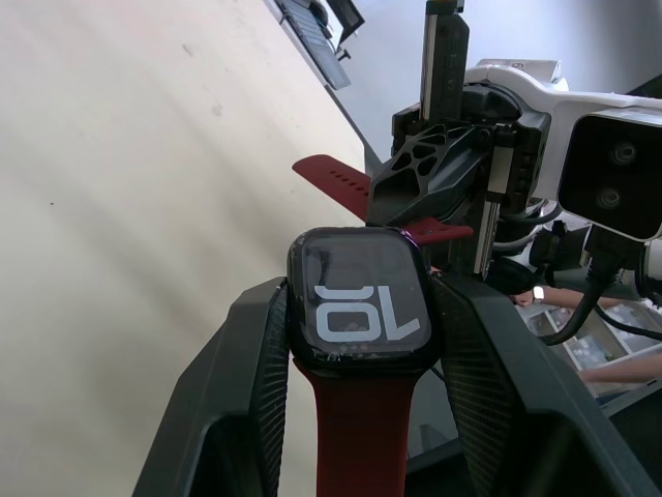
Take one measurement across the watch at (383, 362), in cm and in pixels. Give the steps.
Real size: about 2.9 cm
Edges: (295, 362), (433, 362)
Size in pixels = 433 - 295 = 138 px
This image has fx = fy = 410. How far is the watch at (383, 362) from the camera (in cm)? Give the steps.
Depth = focal length * real size / size in pixels = 410 * 2.9 / 138 = 8.6 cm
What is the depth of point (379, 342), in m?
0.084
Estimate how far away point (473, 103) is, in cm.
14.9
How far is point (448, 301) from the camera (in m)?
0.086
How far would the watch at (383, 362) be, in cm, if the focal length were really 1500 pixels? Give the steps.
Depth = focal length * real size / size in pixels = 1500 * 2.9 / 138 = 31.5 cm
